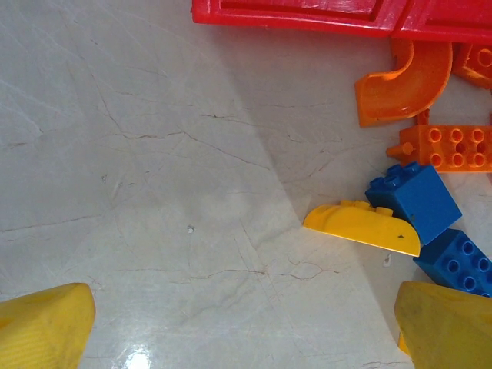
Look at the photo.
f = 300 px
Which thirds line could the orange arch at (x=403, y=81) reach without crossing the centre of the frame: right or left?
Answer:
right
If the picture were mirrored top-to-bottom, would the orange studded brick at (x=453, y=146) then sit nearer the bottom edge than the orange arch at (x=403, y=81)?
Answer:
no
